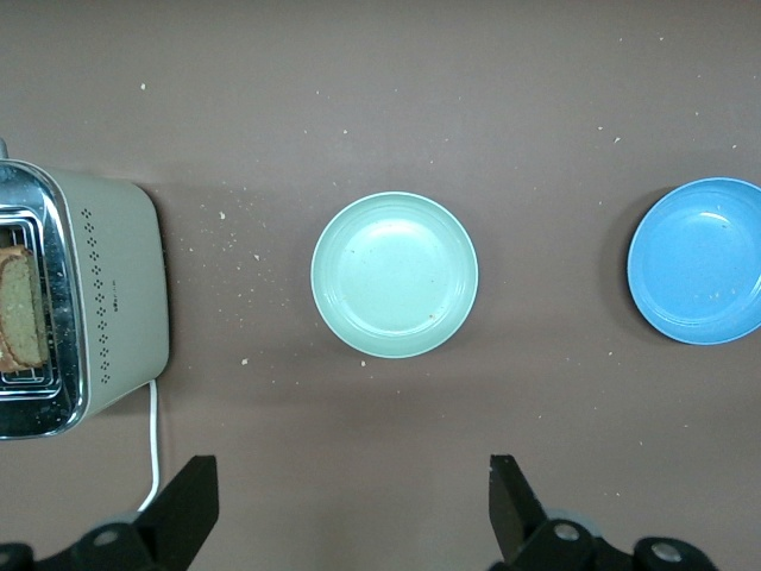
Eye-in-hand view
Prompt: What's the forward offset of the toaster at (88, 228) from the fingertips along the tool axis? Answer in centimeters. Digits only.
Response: 26.8

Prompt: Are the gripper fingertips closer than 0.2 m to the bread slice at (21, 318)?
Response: No

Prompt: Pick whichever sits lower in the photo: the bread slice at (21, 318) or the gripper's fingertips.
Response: The gripper's fingertips

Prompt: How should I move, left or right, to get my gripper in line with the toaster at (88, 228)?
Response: left

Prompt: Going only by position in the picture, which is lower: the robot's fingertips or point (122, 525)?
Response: Point (122, 525)

